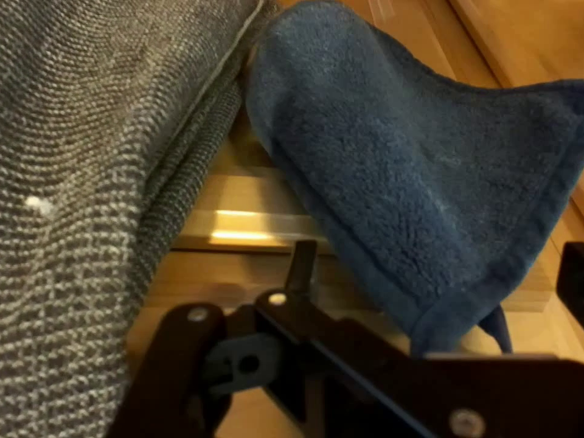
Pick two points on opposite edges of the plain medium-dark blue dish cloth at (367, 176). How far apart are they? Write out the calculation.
Actual span: about 15.1 cm
Edges: (260, 143), (550, 233)
Span in the image = sqrt((550 - 260)^2 + (233 - 143)^2) = 304 px
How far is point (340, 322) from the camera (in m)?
0.098
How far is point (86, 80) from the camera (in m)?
0.185
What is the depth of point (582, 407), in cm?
8.1
